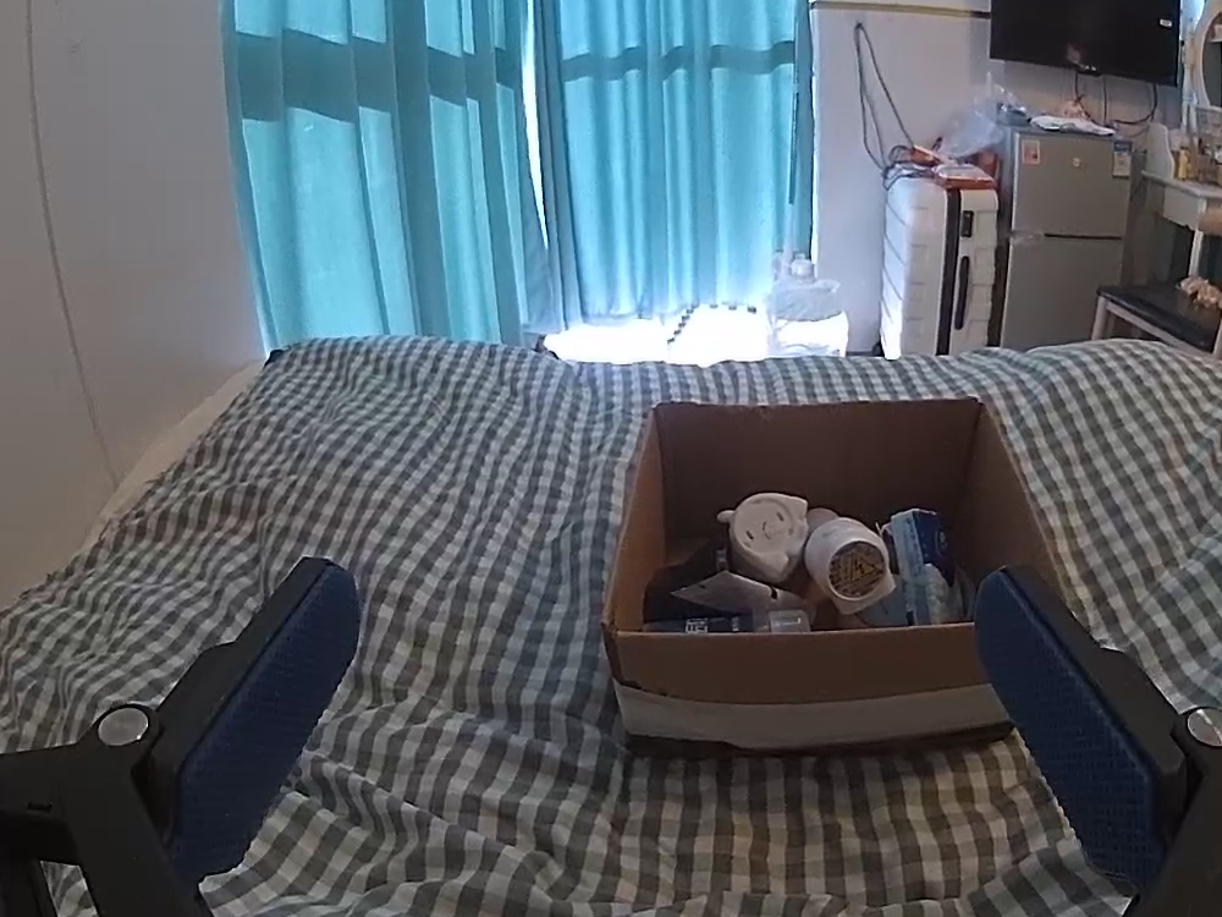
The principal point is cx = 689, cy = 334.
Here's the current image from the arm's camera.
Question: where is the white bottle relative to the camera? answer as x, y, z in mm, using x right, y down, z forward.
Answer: 98, 109, 385

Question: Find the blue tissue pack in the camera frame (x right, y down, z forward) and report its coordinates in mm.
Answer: 144, 119, 392

